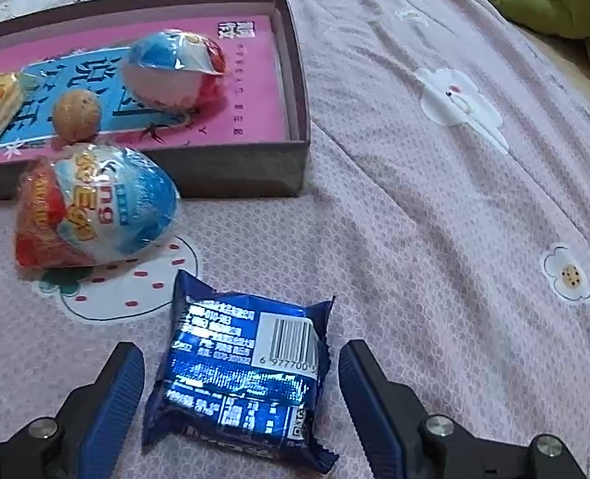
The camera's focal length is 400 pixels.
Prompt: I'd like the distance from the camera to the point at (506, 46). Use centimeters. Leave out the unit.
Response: 32.3

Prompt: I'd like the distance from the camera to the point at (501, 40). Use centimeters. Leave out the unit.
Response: 32.7

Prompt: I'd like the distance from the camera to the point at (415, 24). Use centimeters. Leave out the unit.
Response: 33.8

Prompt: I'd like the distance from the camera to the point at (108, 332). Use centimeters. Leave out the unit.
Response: 14.5

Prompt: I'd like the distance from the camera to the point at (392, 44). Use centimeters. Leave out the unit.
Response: 30.8

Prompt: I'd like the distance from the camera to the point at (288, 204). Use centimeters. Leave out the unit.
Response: 19.9

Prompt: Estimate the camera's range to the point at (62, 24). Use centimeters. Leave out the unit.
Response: 29.4

